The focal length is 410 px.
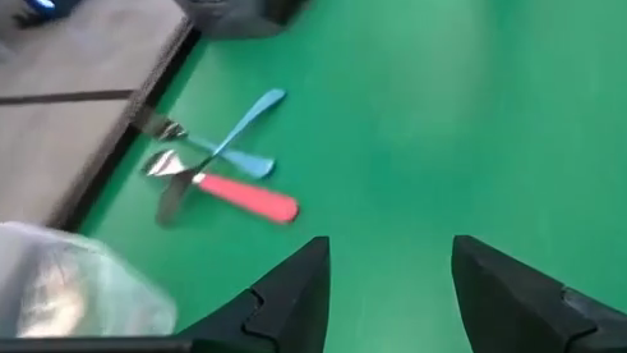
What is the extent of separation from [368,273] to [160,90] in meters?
0.347

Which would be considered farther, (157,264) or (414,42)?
(414,42)

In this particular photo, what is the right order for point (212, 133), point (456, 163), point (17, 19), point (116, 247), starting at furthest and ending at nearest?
point (17, 19)
point (212, 133)
point (116, 247)
point (456, 163)

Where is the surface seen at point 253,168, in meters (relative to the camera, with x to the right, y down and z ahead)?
(-0.053, -0.007, 0.378)

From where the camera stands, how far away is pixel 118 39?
2.687 m

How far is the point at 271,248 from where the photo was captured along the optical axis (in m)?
0.326

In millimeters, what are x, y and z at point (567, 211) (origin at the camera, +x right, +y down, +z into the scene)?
(168, 23, 257)

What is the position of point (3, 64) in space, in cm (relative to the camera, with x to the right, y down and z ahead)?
(-211.4, -76.4, 304.2)

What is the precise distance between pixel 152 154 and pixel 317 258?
39.4 cm

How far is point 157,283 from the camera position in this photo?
1.135 ft

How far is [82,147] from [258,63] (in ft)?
6.486

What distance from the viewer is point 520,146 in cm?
29.8

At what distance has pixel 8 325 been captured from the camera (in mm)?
366

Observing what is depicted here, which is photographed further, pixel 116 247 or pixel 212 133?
pixel 212 133

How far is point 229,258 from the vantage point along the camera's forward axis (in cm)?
33.5

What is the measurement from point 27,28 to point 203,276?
3.771 m

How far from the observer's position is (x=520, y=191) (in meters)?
0.278

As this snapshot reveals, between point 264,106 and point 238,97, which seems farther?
point 238,97

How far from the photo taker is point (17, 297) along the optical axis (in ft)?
1.229

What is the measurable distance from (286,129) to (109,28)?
9.477 feet

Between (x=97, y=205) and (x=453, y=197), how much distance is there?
0.343 meters

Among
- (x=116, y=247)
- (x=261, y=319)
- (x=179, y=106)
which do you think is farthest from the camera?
(x=179, y=106)

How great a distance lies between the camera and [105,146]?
452mm
